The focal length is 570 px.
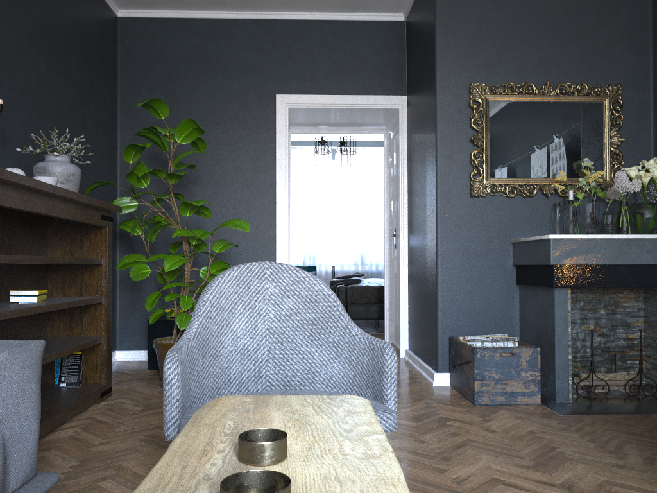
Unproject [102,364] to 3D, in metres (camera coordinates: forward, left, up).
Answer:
(3.42, 1.36, -0.65)

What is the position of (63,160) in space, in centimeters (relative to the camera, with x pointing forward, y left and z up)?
(310, 144, 52)

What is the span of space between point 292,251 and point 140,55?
493 cm

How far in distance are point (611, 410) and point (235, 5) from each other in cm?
413

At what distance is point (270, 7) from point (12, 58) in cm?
234

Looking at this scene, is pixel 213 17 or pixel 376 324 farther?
pixel 376 324

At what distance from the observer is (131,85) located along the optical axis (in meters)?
4.90

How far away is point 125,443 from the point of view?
255 cm

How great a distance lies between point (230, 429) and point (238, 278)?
95 cm

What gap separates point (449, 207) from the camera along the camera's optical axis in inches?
151

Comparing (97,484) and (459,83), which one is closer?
(97,484)

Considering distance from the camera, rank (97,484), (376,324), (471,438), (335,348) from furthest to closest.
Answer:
(376,324) > (471,438) > (97,484) > (335,348)

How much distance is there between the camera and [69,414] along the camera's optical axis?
2881 mm

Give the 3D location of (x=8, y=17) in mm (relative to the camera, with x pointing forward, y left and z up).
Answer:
(3110, 1749, 1304)

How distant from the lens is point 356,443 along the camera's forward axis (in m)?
0.79

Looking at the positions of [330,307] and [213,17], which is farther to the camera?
[213,17]

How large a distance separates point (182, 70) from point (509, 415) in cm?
381

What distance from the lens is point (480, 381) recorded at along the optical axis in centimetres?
322

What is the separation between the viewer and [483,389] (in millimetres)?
3226

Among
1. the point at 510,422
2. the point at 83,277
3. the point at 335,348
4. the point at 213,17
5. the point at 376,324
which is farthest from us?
the point at 376,324

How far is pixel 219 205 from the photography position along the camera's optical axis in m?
4.91

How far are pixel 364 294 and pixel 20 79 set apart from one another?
4410 millimetres

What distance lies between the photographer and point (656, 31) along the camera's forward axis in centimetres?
386
